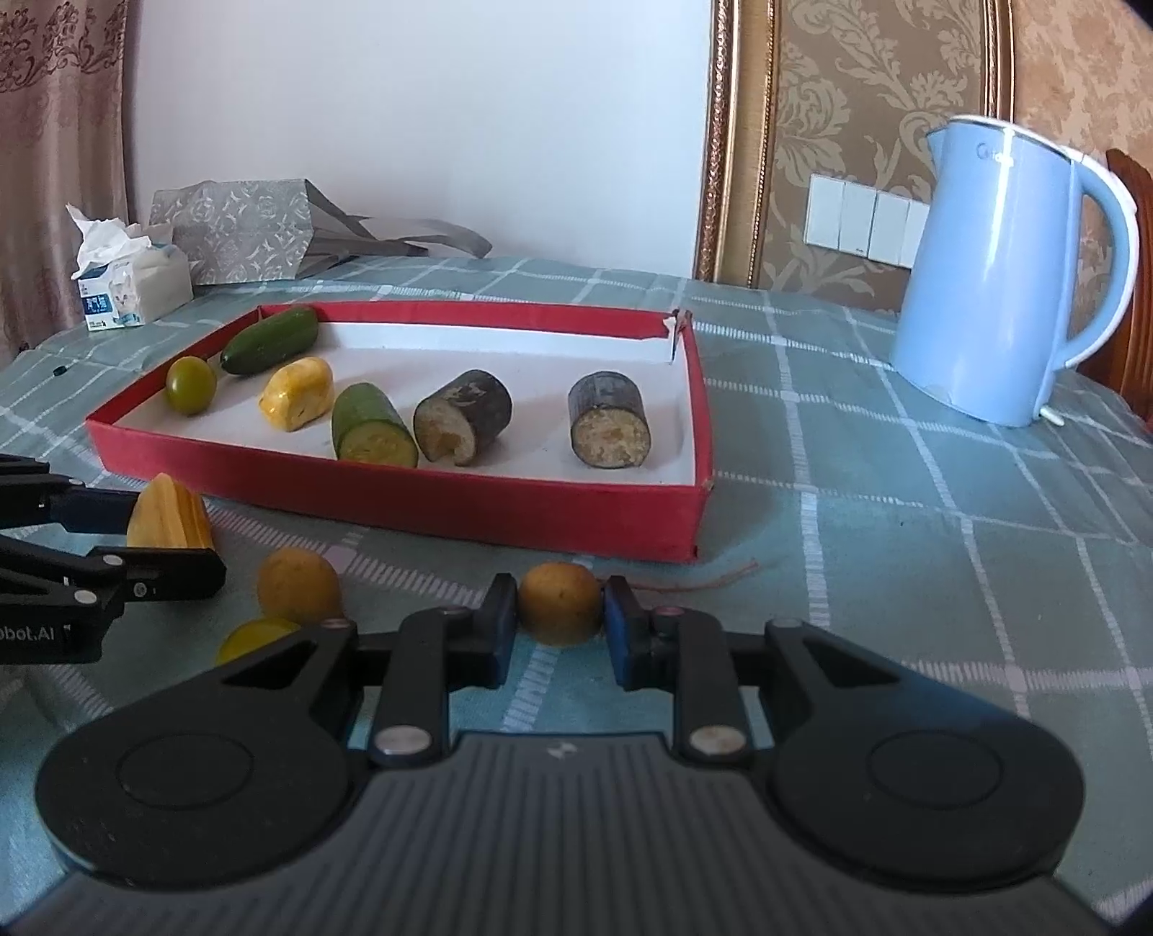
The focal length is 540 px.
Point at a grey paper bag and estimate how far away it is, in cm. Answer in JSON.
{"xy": [238, 230], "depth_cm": 51.3}
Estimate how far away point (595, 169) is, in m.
0.679
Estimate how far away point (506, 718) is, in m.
0.142
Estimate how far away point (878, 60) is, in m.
0.427
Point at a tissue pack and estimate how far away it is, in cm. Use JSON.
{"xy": [130, 287], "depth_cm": 42.2}
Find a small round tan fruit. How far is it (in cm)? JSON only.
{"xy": [561, 603], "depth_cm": 12.9}
